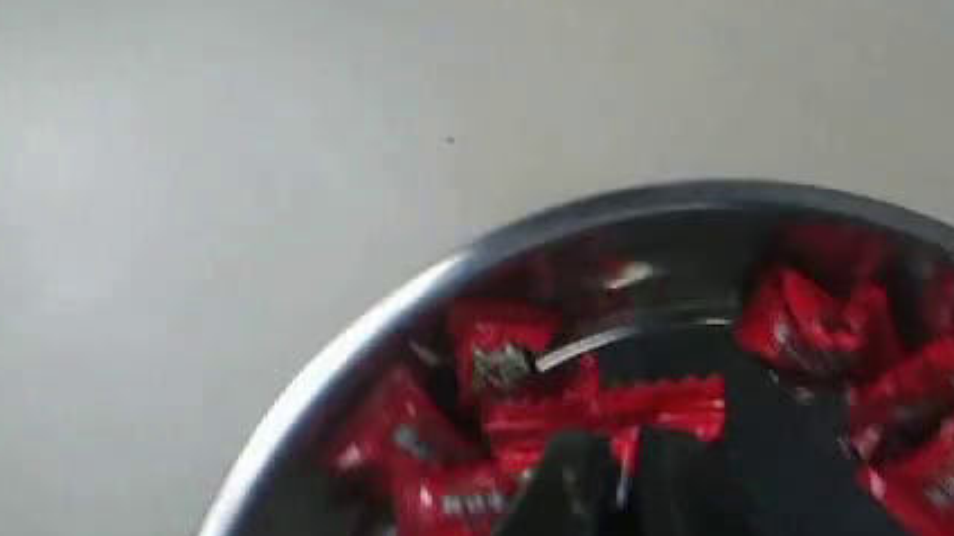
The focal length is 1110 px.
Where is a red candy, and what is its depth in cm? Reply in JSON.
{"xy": [811, 334], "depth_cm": 26.4}
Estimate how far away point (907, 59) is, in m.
0.320
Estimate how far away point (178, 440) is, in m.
0.286
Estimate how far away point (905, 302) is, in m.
0.268
